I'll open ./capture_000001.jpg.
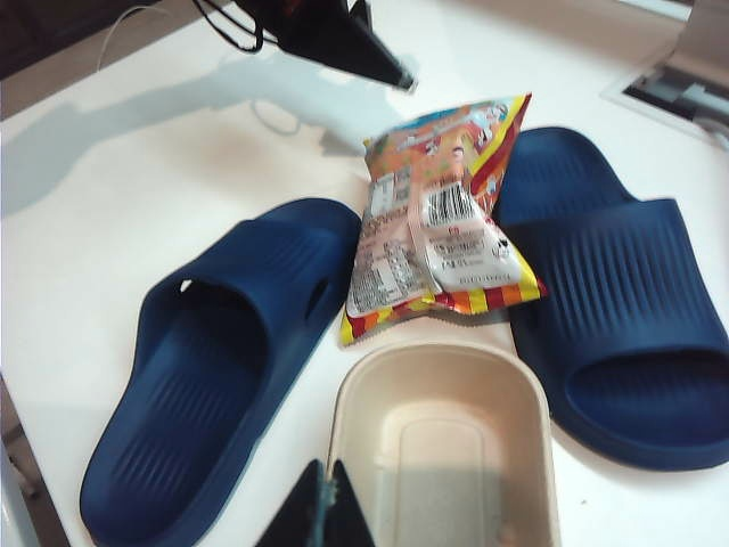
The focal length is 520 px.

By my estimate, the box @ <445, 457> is 313 mm from the camera.
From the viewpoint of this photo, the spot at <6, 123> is 628 mm away.
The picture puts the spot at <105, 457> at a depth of 317 mm.
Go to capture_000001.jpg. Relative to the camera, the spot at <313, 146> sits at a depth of 516 mm.
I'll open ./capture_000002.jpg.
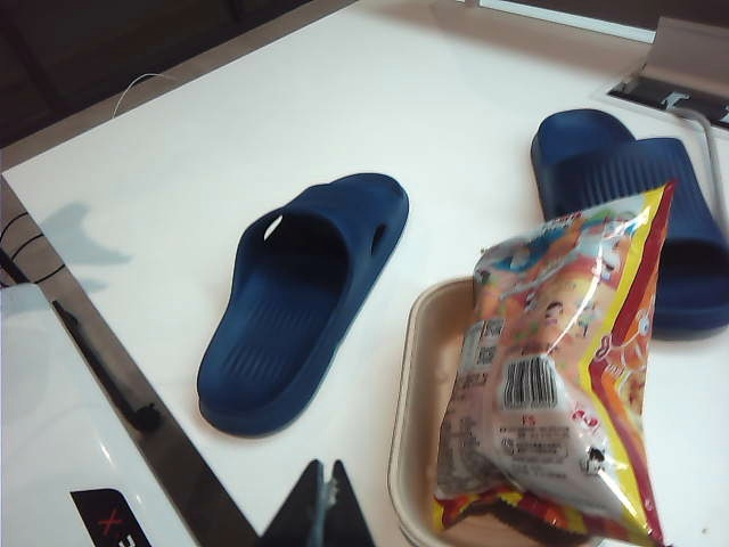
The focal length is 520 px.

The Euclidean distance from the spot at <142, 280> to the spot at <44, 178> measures 285 mm.
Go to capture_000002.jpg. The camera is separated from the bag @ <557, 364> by 241 mm.
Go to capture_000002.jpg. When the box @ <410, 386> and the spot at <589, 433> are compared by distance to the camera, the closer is the spot at <589, 433>.
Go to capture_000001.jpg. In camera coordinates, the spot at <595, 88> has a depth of 507 mm.
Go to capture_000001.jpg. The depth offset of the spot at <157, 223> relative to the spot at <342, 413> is 191 mm.
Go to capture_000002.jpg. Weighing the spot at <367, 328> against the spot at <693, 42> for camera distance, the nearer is the spot at <367, 328>.
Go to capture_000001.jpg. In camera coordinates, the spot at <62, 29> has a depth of 2343 mm.
